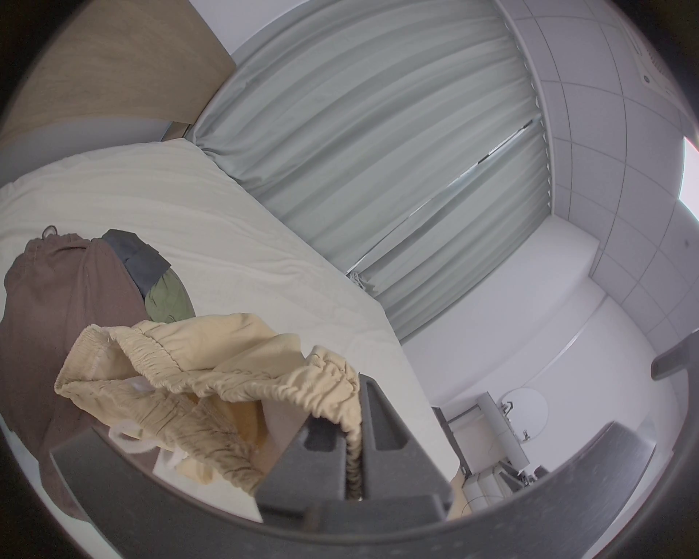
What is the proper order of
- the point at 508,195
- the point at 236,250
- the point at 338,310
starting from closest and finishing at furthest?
the point at 236,250 → the point at 338,310 → the point at 508,195

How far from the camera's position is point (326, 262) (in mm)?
1341

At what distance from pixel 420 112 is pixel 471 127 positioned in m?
0.46

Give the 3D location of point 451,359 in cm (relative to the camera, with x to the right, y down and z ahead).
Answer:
(116.5, 90.9, 189.6)

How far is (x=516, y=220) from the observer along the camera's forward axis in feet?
5.17

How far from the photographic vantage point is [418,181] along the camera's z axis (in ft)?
3.90

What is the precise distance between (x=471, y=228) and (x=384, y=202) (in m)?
0.93

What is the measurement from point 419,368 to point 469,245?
4.899 feet

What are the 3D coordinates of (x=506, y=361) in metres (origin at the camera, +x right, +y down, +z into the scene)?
(1.916, 0.996, 1.778)

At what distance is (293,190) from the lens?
3.501 ft

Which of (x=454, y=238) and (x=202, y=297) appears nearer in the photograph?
(x=202, y=297)

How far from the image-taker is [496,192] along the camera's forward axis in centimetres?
131.9

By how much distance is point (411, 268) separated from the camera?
5.354 ft

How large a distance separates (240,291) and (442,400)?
2436mm

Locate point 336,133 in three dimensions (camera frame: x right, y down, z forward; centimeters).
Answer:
(-7.2, -85.4, 92.8)

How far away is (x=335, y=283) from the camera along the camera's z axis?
119.5cm

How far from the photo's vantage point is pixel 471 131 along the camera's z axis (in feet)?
3.30

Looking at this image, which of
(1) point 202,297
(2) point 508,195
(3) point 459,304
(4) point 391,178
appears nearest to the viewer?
(1) point 202,297

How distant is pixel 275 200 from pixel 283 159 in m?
0.25

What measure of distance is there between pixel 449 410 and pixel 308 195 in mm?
2823

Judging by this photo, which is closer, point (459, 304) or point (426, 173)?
point (426, 173)

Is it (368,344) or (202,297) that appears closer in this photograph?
(202,297)

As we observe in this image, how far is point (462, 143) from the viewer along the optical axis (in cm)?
105.8
